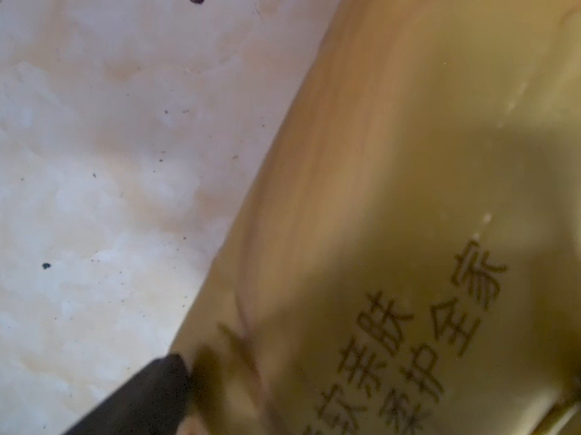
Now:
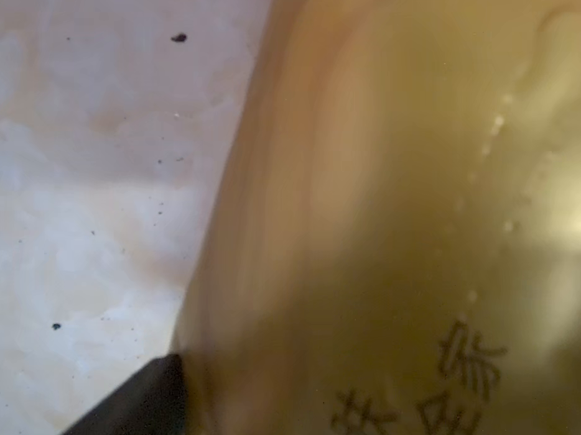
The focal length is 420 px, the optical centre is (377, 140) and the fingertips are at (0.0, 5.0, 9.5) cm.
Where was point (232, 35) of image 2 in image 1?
[245, 1]
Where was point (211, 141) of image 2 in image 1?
[215, 96]
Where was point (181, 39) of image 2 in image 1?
[199, 1]
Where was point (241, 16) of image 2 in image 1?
out of view
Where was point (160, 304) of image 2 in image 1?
[150, 249]
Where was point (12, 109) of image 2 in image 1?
[33, 52]
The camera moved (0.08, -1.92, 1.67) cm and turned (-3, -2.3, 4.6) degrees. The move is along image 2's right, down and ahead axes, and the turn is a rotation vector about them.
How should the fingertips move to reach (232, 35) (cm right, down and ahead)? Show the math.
In image 1: (245, 1)
Lens distortion: small, but non-square pixels can throw off triangulation
Depth by eye ≈ 13.2 cm
Right of the camera ≈ -4.6 cm
Down from the camera ≈ -3.1 cm
Offset = (right, down, depth) - fingertips = (-4.6, -3.1, 13.2) - (0.0, 5.0, 9.5) = (-4.6, -8.1, 3.7) cm
Is that point where the fingertips would close? no
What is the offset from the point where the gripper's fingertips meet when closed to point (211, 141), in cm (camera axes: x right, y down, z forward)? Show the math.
In image 1: (215, 96)
Lens distortion: small
Corrected for the turn = (215, 96) rotated by (3, 2.3, -4.6) degrees = (229, 87)
Parallax in y = 87 - 141 = -54 px
Pixels from centre = 87 - 140 = -53 px
Depth = (focal length × move down - pixels from centre × move ahead) / parallax = (420 × (-1.92) - (-53) × 1.67) / (-54) = (-806.4 - (-88.51)) / (-54) = -717.89 / (-54) = 13.3 cm
Right of the camera = (x - centre x) × depth / focal length = (211 - 377) × 13.3 / 420 = -5.3 cm
Down from the camera = (y - centre y) × depth / focal length = (141 - 140) × 13.3 / 420 = 0.0 cm
Offset = (right, down, depth) - fingertips = (-5.3, 0.0, 13.3) - (0.0, 5.0, 9.5) = (-5.3, -5.0, 3.8) cm
Is that point where the fingertips would close? no
